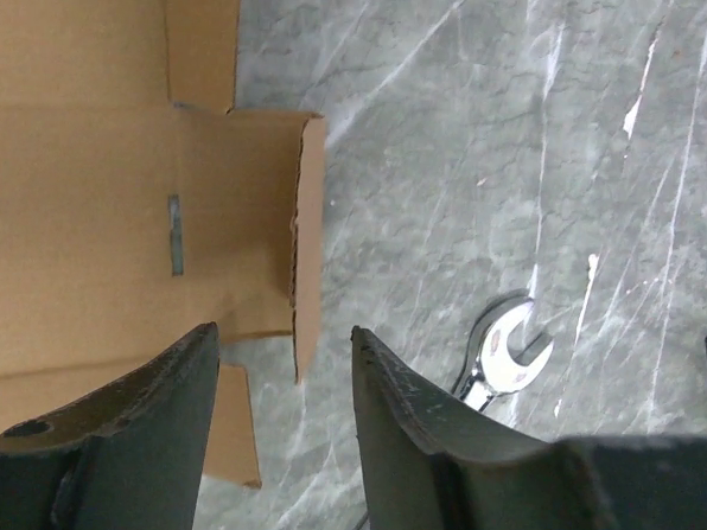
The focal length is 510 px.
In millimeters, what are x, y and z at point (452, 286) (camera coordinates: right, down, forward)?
(46, 10, 244)

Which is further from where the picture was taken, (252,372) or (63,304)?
(252,372)

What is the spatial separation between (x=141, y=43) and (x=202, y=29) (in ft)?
0.08

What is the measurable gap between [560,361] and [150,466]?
0.26m

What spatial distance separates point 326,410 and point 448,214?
10.4 cm

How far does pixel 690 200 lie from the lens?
30.2cm

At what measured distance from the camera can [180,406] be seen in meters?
0.10

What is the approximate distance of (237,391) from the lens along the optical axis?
19.7 cm

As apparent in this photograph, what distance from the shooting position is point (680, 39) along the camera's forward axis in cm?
26.9

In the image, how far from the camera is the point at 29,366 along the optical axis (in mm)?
170

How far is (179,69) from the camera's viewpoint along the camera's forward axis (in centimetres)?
16.6

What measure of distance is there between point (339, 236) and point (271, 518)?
0.441 feet

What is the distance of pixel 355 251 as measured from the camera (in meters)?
0.22

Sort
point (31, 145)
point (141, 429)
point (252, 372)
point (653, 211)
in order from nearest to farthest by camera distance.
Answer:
1. point (141, 429)
2. point (31, 145)
3. point (252, 372)
4. point (653, 211)

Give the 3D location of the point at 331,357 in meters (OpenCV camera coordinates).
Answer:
(-0.010, 0.041, 0.225)

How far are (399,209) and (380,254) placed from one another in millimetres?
21

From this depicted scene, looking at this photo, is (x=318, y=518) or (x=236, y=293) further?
(x=318, y=518)

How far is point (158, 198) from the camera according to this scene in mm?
177

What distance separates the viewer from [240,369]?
20.1 centimetres

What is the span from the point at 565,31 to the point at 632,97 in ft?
0.18

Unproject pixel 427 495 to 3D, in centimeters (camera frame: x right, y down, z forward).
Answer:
(0.8, 2.6, 5.8)

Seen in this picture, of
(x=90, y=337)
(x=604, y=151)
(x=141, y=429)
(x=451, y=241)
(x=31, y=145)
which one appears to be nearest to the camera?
(x=141, y=429)

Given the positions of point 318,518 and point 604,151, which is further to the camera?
point 604,151
